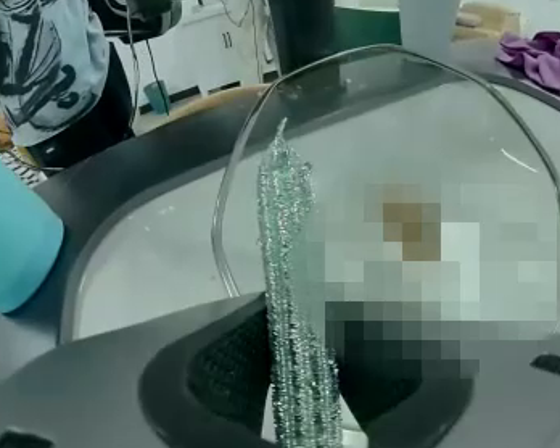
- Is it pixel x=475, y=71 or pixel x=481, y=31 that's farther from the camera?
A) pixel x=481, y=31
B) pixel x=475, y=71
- A
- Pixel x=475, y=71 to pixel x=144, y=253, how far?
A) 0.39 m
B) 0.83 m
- A
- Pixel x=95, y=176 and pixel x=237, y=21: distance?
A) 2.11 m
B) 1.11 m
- A
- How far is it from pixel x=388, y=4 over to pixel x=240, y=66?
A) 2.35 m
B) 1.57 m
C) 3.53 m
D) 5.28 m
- A
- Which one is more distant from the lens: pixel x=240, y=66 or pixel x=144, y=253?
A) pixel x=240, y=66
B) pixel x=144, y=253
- A
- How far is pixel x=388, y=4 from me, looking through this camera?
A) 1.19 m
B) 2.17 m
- B
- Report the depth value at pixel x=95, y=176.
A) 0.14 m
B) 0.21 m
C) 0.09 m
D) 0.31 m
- B
